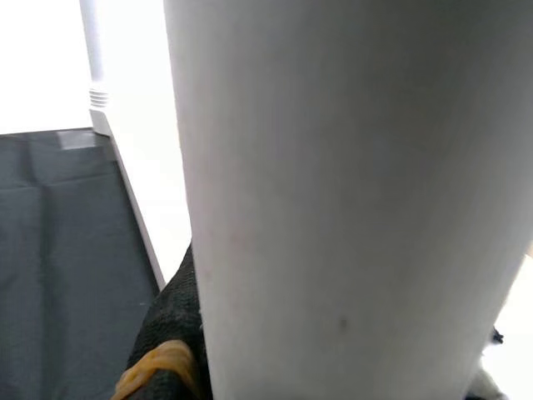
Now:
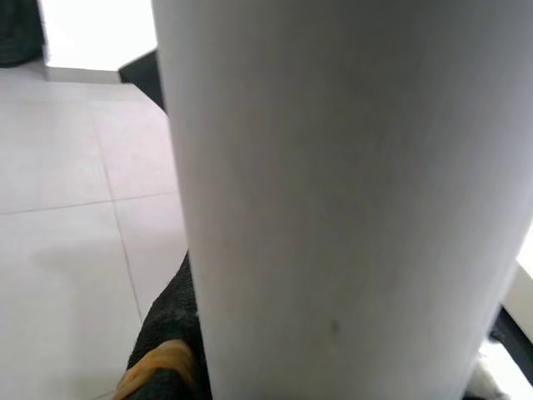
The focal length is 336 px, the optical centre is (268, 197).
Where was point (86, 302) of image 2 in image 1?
out of view
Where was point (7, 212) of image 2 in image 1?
out of view
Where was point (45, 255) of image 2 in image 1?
out of view
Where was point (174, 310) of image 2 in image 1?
on the gripper
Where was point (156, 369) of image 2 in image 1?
on the gripper
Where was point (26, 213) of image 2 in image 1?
out of view
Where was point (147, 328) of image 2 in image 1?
on the gripper
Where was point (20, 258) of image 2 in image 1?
out of view
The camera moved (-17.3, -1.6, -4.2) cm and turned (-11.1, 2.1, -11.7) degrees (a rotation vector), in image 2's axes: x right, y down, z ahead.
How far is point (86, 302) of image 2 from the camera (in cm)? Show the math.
In image 1: out of view, so can't triangulate
Depth ≈ 79.2 cm
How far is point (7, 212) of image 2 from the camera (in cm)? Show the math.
In image 1: out of view, so can't triangulate
Depth ≈ 85.0 cm
